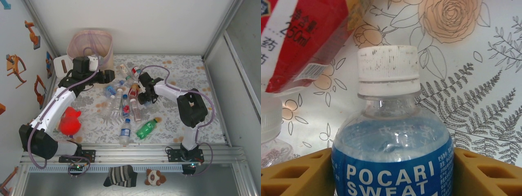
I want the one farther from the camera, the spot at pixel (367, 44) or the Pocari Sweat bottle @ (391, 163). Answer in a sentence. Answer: In this photo, of the spot at pixel (367, 44) and the Pocari Sweat bottle @ (391, 163), the more distant one is the spot at pixel (367, 44).
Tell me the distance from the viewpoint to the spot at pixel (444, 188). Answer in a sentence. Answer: The z-distance from the camera to the spot at pixel (444, 188) is 0.069 m.
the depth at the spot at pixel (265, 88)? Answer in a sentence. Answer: The picture puts the spot at pixel (265, 88) at a depth of 0.063 m.
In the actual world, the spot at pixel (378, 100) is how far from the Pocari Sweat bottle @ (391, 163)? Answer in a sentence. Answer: The segment joining the spot at pixel (378, 100) and the Pocari Sweat bottle @ (391, 163) has a length of 0.030 m.
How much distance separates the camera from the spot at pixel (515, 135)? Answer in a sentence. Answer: From the look of it, the spot at pixel (515, 135) is 0.125 m from the camera.
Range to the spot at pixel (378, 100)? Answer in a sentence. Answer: The camera sees the spot at pixel (378, 100) at a depth of 0.079 m.
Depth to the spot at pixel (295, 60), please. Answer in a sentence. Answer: In camera coordinates, the spot at pixel (295, 60) has a depth of 0.064 m.
